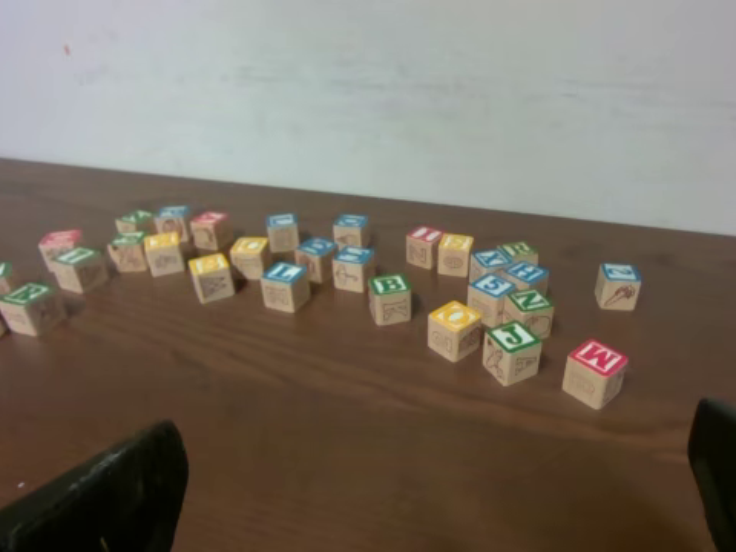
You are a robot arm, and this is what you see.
the yellow-faced cube at (454, 319) horizontal offset from tool tip	Right: 21mm.
the pale numbered cube at (594, 362) left or right of hand	Right.
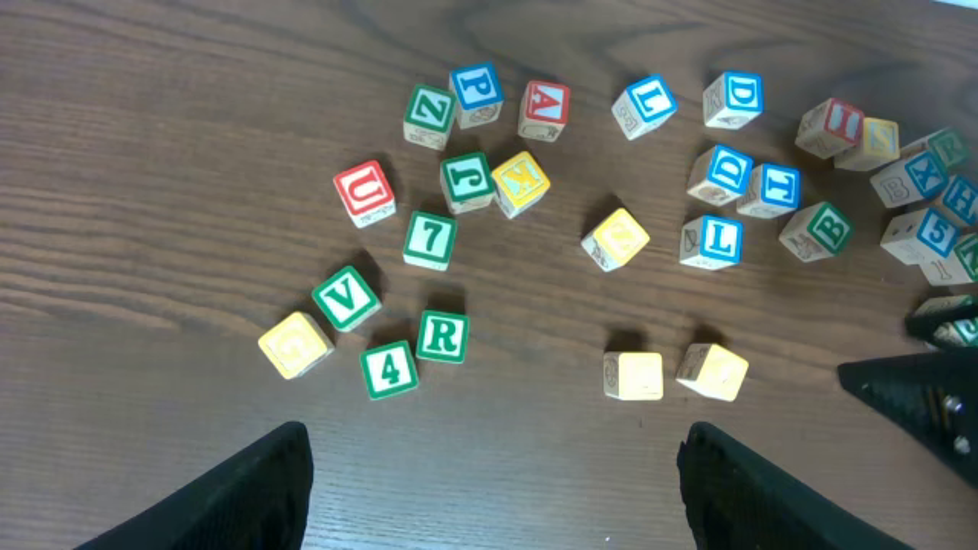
the yellow block at (619, 234) horizontal offset from tool tip	Right: 86mm.
the yellow cube at (711, 373) left or right of hand	Right.
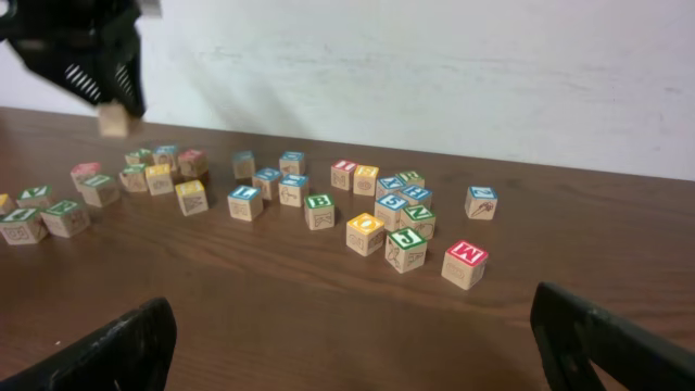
the pale numbered cube at (481, 196) horizontal offset from tool tip	Right: 165mm.
the yellow-faced cube at (365, 234) left or right of hand	Right.
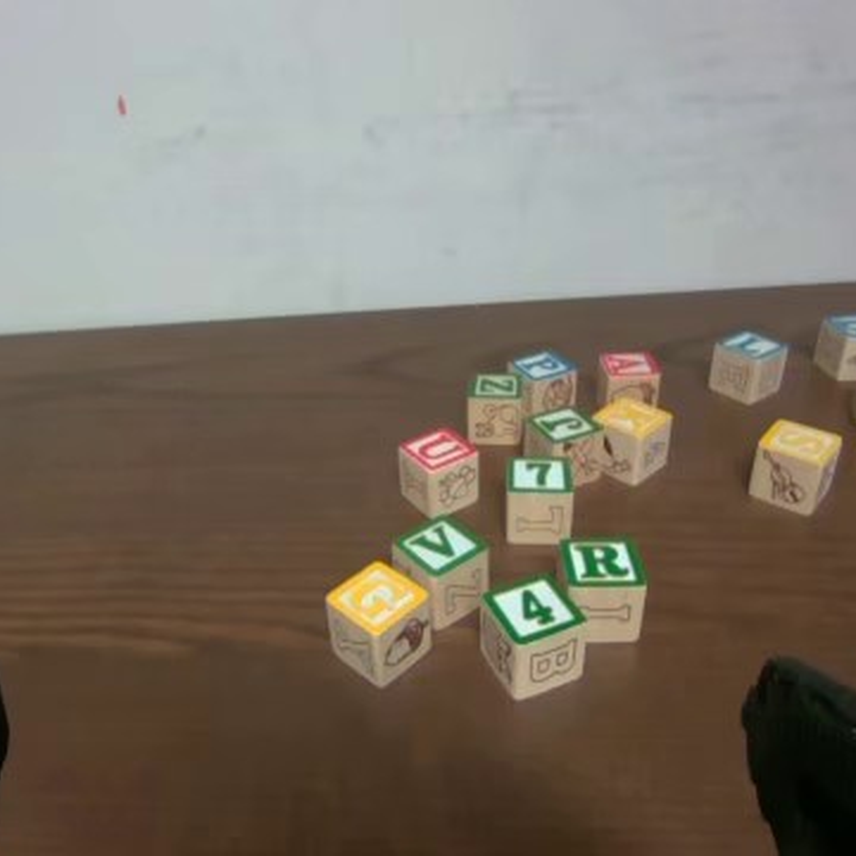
the yellow-faced cube at (379, 605) horizontal offset from tool tip	Right: 5mm.
